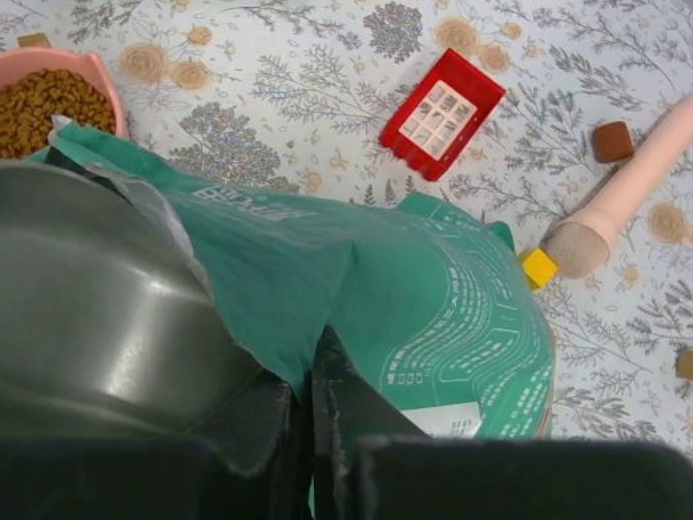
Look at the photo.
depth of pixel x=645, y=278
[A] 229.9 cm [B] 86.9 cm [C] 141.4 cm [D] 53.5 cm
Answer: [D]
I want to know how far pixel x=197, y=345 is from pixel x=631, y=121.
[A] 142.8 cm [B] 32.0 cm [C] 86.7 cm [D] 52.6 cm
Answer: [D]
What's the camera depth reading for pixel x=636, y=226?
[A] 17.6 cm [B] 54.4 cm [C] 31.0 cm
Answer: [B]
pixel x=631, y=121 further than 30 cm from cam
[A] No [B] Yes
Answer: [B]
the depth at pixel x=557, y=59?
[A] 30.9 cm [B] 56.8 cm
Answer: [B]
